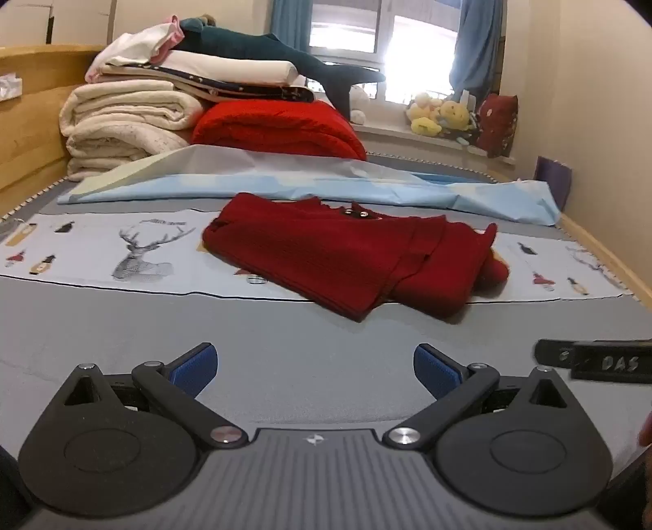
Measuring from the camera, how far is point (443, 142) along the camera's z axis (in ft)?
4.499

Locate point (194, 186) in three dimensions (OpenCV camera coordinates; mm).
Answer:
(-347, -239, 785)

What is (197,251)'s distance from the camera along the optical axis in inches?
21.17

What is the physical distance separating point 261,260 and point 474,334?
36.0 centimetres

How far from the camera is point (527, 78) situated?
1088mm

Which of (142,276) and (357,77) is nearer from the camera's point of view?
(142,276)

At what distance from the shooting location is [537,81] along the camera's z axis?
3.542ft

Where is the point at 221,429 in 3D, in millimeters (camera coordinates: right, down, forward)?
(-22, 37, 62)

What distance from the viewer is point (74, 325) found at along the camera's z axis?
0.339 meters

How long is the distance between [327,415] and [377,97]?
2337mm

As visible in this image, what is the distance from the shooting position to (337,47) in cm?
184.6

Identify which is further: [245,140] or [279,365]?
[245,140]

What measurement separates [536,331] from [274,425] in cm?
44.2

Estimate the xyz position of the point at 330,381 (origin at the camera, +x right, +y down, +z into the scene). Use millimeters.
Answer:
(15, 125, 331)

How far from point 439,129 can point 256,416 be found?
1553 mm

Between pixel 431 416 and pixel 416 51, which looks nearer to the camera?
pixel 431 416

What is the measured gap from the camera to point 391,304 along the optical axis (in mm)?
453

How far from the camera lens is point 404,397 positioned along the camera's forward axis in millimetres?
314

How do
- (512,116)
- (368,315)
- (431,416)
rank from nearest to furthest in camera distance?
(431,416) < (368,315) < (512,116)

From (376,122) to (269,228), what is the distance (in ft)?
4.259

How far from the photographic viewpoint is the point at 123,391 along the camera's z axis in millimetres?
78

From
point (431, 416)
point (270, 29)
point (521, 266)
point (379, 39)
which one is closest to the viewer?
point (431, 416)

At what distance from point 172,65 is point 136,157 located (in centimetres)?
37.0
